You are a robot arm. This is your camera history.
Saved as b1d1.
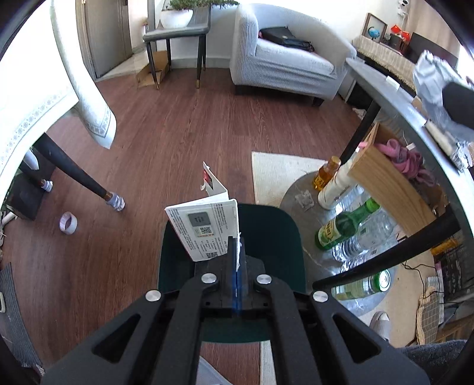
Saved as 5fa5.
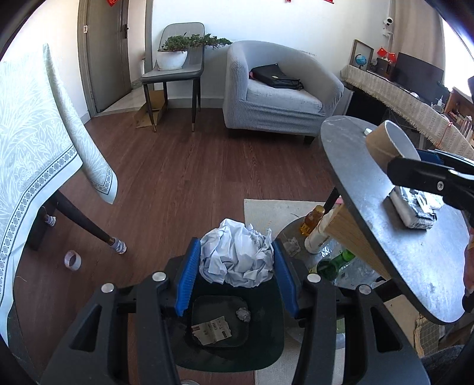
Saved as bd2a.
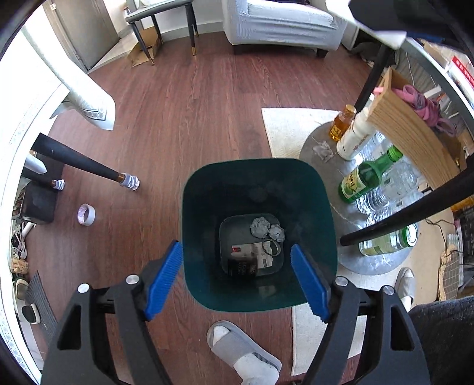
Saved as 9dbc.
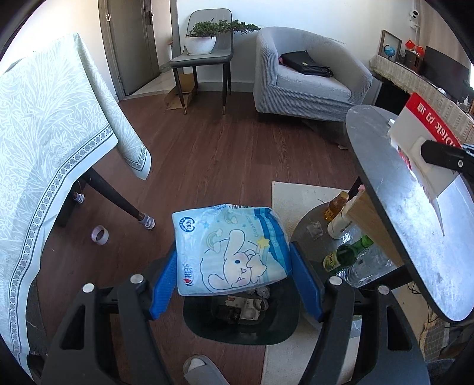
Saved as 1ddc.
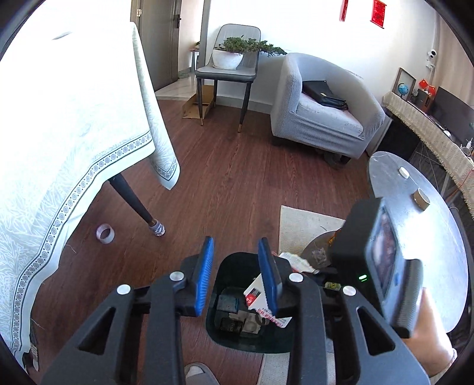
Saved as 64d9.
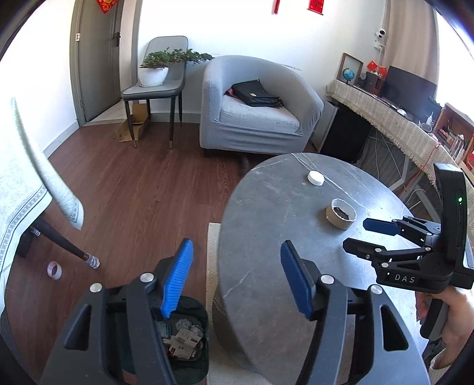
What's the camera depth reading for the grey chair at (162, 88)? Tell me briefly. Depth: 94.8cm.
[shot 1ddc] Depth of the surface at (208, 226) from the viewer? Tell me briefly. The camera is 75.4cm from the surface at (208, 226).
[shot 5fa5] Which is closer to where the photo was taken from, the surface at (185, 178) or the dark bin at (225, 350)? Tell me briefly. Looks like the dark bin at (225, 350).
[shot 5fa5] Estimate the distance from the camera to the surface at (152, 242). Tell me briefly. I'd say 64.2cm.
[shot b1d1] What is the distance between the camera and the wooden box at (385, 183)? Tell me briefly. I'd estimate 22.3cm.
